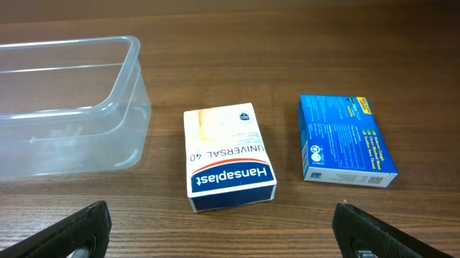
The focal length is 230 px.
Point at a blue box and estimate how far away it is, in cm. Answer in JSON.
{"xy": [345, 140], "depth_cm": 23.9}
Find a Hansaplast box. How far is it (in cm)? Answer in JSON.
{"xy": [228, 158], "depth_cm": 22.0}
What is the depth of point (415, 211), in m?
0.22
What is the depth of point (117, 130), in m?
0.22
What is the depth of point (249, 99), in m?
0.34
